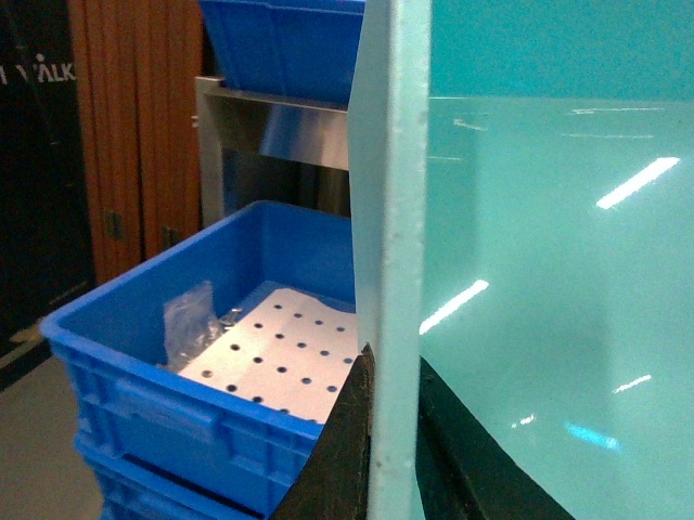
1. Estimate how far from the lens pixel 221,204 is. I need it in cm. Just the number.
72.4
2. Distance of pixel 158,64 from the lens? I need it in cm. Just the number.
72.2
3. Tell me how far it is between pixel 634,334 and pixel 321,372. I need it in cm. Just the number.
47.6
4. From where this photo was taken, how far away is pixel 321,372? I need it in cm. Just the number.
59.4
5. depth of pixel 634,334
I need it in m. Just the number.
0.156
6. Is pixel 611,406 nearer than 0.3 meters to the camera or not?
Yep
